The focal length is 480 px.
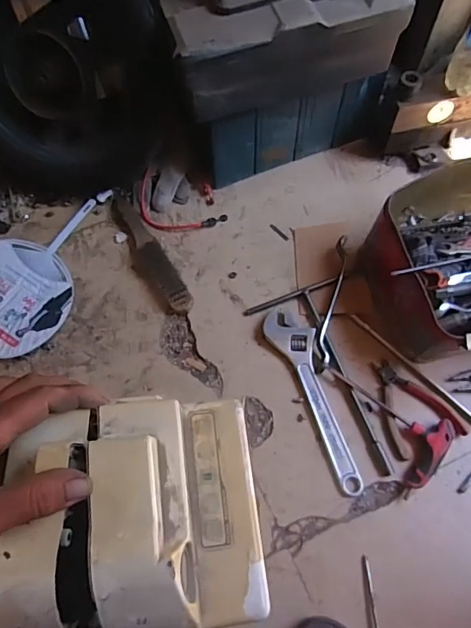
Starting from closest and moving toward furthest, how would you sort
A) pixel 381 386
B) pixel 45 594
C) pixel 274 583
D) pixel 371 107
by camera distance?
pixel 45 594
pixel 274 583
pixel 381 386
pixel 371 107

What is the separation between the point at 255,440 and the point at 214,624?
378 mm

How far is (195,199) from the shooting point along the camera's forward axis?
0.87 m

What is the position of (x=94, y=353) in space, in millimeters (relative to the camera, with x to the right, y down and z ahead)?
(-223, 63, 754)

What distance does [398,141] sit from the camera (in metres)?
0.85

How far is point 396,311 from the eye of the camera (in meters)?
0.70

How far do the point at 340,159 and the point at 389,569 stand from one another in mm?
688

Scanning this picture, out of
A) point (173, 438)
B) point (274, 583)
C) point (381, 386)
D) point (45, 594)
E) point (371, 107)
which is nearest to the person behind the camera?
point (45, 594)

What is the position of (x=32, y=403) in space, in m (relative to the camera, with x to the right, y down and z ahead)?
(-0.140, 0.062, 0.327)

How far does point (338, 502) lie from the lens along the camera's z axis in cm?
65.0

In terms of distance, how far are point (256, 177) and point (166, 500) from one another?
0.69 meters

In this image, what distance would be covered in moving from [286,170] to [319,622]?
71.8cm

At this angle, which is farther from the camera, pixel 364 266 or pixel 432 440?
pixel 364 266

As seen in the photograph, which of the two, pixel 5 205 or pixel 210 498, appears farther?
pixel 5 205

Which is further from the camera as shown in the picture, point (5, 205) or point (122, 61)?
point (5, 205)

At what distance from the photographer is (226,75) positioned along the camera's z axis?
0.65 meters

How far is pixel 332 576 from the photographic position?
2.026ft

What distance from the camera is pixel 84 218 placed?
857 millimetres

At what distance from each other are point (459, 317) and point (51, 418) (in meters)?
0.52

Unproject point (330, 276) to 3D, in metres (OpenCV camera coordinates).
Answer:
(0.152, -0.059, 0.772)

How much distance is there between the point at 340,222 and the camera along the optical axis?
0.81 m

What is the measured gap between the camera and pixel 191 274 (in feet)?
2.64

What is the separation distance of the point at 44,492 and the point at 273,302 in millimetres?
533
